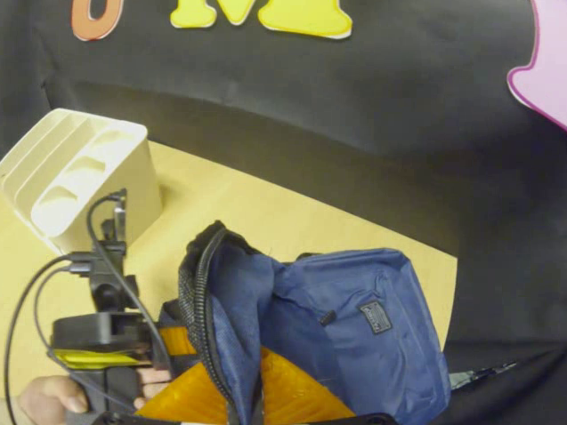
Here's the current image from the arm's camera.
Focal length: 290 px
1. I want to know how far the spot at <135, 225> is from the camera.
about 43.2 cm
2. how far away is the spot at <44, 214> from the camera in this shot
about 30.1 cm
3. Of the two, the spot at <252, 412> and the spot at <365, 236>, which is closest to the camera?
the spot at <252, 412>
4. dist the spot at <44, 214> to the spot at <365, 236>?
about 50.6 cm
5. I'd like the distance from the camera to the spot at <79, 83>.
about 53.1 cm
6. How far into the scene is the spot at <267, 188>, counting from the camera?
about 55.9 cm
7. Measure the spot at <135, 225> to the spot at <267, 188>, straight line.
about 25.4 cm
